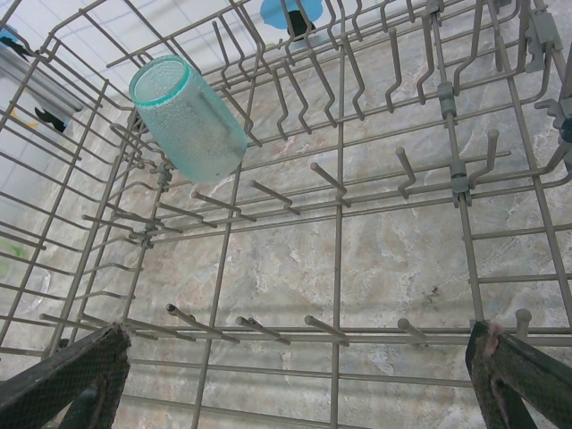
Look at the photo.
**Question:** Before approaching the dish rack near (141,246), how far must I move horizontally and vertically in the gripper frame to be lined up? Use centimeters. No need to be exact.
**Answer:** 19 cm left; 15 cm down

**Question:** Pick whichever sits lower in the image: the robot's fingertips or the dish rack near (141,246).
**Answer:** the robot's fingertips

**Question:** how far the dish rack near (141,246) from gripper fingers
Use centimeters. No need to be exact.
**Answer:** ~38 cm

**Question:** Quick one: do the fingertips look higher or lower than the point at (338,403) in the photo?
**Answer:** higher

